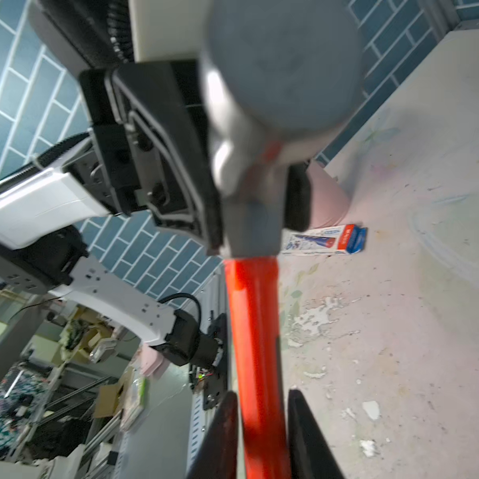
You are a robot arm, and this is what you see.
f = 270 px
Prompt: Estimate the distance from the fingertips to the blue-and-white box @ (x=325, y=240).
Response: 17 inches

